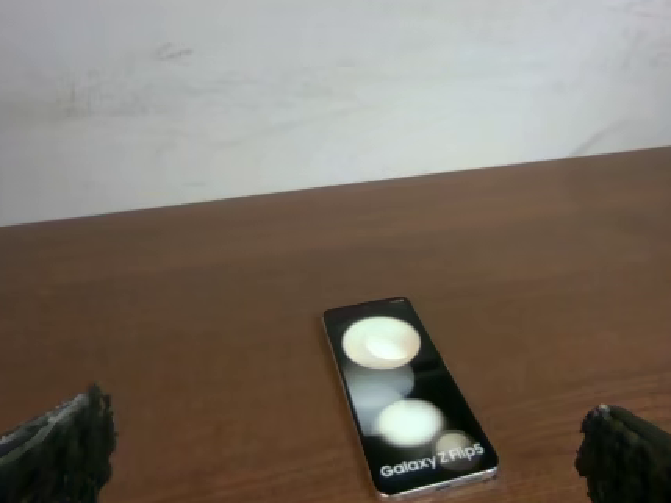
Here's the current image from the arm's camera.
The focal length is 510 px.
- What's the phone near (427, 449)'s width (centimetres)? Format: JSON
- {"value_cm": 7}
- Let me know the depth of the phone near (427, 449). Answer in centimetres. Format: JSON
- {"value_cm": 29}
